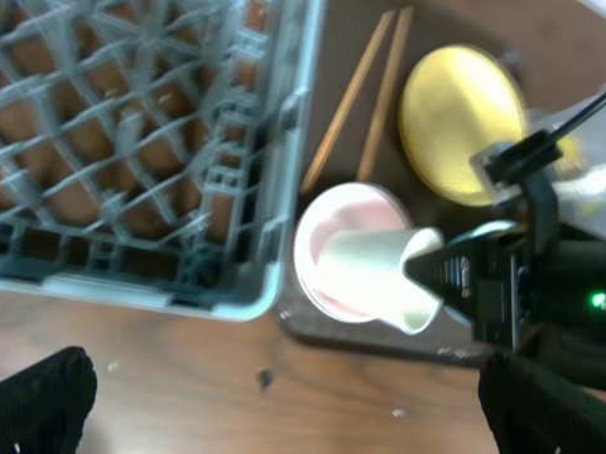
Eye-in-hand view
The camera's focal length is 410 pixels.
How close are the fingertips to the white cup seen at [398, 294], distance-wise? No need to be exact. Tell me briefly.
The separation between the fingertips and the white cup seen at [398, 294] measures 23 centimetres.

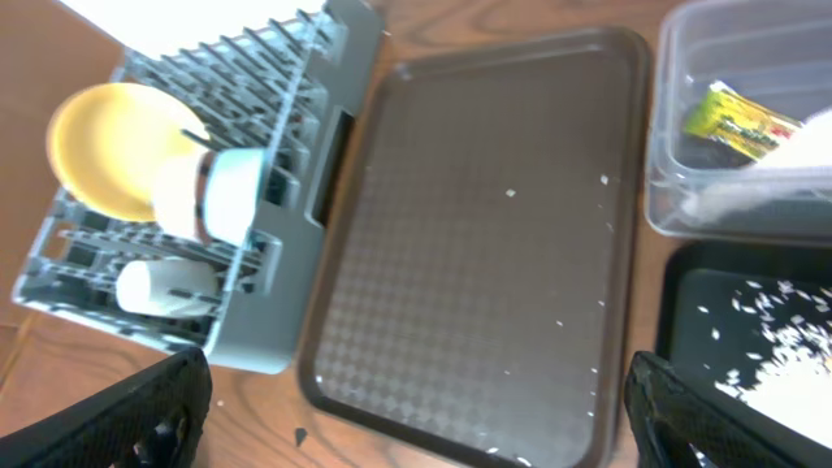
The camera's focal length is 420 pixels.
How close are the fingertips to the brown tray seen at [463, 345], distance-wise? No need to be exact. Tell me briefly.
The separation between the fingertips and the brown tray seen at [463, 345] measures 29 centimetres.

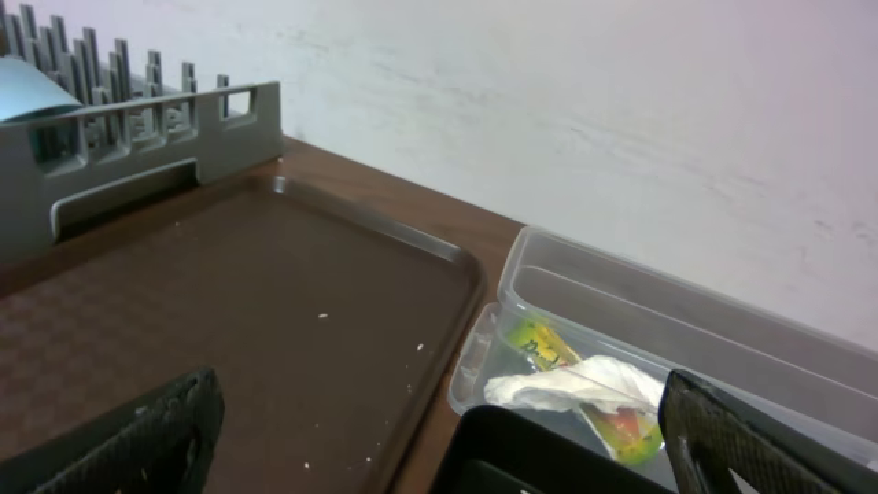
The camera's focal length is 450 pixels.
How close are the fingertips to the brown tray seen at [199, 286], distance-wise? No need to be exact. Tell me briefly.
The separation between the fingertips and the brown tray seen at [199, 286] measures 32 centimetres.

